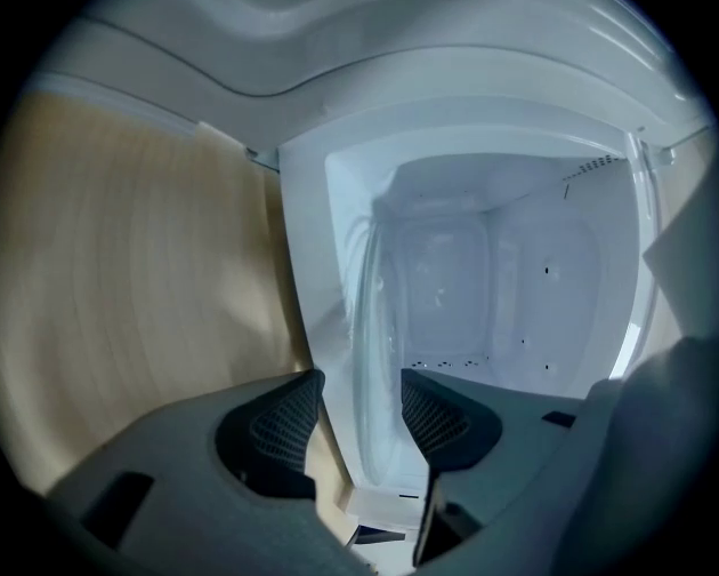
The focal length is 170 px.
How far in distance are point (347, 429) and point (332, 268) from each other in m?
0.118

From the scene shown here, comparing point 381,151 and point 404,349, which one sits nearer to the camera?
point 381,151

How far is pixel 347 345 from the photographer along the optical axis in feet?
0.295

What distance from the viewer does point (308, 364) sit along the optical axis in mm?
128

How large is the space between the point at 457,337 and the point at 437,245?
18.4 cm

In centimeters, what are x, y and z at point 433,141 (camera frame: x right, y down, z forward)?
(3.4, -6.7, 6.1)

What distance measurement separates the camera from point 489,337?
0.276 meters

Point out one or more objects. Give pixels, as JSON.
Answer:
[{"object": "turntable plate", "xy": [366, 305]}]

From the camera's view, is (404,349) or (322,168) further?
(404,349)

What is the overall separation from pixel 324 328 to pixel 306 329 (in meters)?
0.012

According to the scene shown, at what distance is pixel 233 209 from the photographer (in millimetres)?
70

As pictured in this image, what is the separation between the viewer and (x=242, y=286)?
3.03 inches

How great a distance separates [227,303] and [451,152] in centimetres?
13.5

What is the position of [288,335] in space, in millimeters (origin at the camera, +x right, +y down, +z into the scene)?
(-47, 31, 106)

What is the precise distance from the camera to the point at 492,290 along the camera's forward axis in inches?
10.30

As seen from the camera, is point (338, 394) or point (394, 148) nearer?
point (394, 148)

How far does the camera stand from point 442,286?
0.302m

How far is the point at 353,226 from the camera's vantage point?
0.331 ft
